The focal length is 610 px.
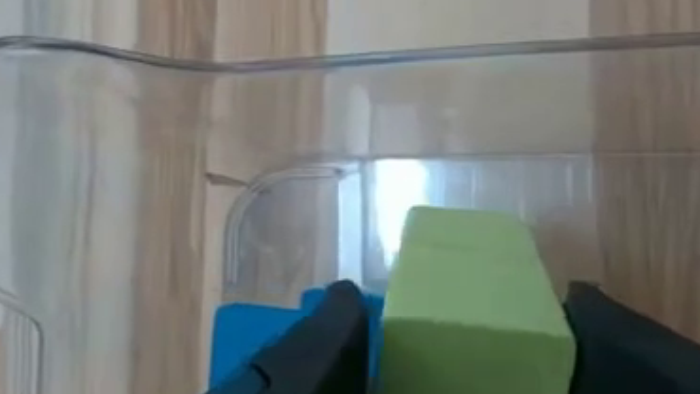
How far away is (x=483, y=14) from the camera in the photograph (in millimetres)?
194

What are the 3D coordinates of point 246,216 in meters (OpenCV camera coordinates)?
(-0.035, 0.007, 0.215)

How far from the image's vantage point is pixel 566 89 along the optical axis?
0.604 feet

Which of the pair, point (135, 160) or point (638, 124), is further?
point (135, 160)

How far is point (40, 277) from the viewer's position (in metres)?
0.242

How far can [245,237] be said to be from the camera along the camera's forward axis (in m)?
0.215

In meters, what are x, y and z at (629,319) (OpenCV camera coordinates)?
(0.040, 0.017, 0.084)

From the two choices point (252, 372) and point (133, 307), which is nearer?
point (252, 372)

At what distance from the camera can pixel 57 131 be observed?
24.4 cm

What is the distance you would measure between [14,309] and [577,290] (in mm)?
224

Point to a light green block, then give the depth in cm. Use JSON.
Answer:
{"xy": [470, 343], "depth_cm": 8.6}

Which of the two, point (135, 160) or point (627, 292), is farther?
point (135, 160)

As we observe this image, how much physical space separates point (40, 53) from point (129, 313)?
108mm

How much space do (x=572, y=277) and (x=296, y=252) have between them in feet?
0.295

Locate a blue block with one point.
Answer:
(250,353)

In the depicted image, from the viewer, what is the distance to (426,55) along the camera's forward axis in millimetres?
199

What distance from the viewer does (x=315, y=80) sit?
21.1cm

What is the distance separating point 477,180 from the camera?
7.52 inches

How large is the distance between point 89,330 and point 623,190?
19.3cm
